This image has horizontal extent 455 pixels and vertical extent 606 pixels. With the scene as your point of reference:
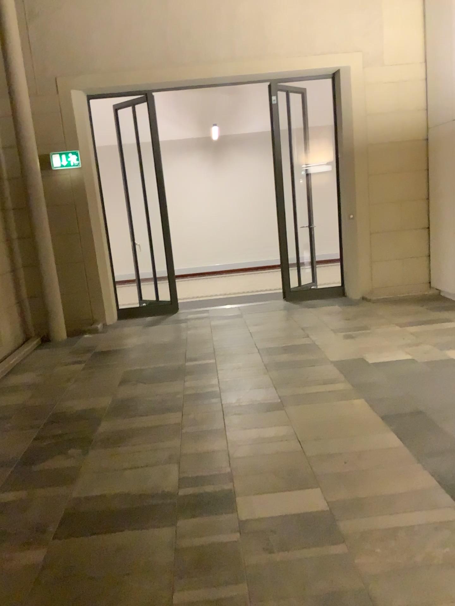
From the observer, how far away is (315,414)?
3568 millimetres

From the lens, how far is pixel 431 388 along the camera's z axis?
380 cm

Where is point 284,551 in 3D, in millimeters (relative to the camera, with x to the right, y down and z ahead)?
(252, 1113, 2193)

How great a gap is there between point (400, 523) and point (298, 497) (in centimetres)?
51

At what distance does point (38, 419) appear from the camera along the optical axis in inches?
154

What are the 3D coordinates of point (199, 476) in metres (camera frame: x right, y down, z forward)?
(-0.16, 1.03, 2.89)

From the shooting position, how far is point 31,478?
3.02 meters

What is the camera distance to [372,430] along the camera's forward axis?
3240 mm

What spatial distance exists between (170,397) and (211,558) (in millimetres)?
1964

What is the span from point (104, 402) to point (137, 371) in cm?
70

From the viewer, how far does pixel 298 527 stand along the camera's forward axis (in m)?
2.34

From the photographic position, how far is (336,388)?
4.01m

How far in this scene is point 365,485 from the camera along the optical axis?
2.64 m

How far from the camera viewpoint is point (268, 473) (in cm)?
285

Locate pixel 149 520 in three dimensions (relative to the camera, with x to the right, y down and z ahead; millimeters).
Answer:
(-384, 1118, 2504)

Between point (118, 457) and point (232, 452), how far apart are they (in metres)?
0.72

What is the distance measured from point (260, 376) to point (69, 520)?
2.19 metres
